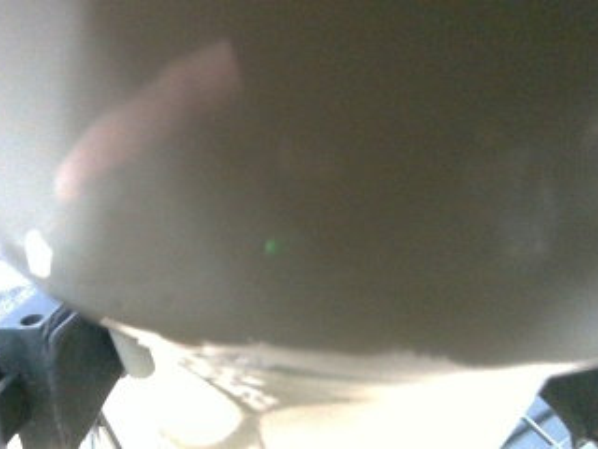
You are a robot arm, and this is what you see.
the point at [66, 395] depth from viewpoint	71 mm
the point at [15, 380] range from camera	67 mm
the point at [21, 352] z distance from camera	67 mm
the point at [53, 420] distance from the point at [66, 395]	5 mm
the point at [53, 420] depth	71 mm
